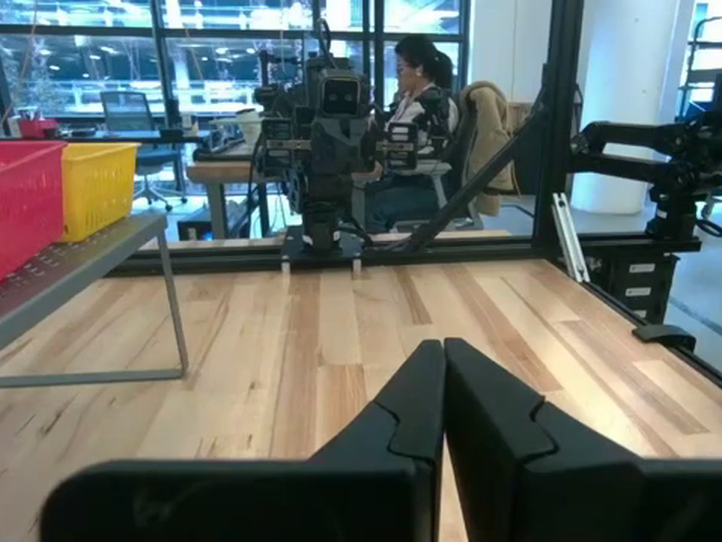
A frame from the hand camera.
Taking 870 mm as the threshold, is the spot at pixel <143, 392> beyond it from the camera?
no
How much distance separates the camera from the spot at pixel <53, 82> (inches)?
165.7 in
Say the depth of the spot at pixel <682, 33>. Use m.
3.897 m
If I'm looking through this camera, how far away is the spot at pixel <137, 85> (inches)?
164.5 in
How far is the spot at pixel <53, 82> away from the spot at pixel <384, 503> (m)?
5.122 m
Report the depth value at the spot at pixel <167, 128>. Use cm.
422.0 cm
